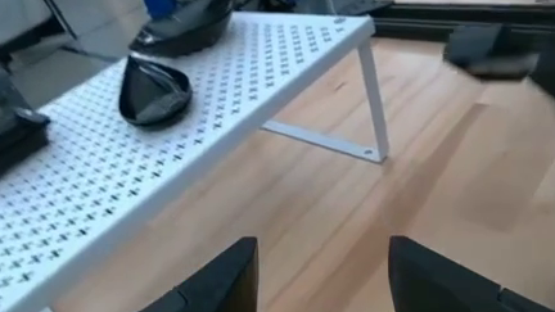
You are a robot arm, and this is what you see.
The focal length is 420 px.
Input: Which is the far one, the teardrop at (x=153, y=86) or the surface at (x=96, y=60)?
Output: the surface at (x=96, y=60)
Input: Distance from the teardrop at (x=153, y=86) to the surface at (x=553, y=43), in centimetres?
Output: 24.6 centimetres
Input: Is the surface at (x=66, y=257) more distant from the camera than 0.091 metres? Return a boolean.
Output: true
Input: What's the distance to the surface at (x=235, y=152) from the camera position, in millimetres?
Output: 485 millimetres
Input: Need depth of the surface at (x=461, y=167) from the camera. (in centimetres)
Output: 36.0 centimetres
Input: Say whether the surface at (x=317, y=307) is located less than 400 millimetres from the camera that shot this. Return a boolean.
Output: true
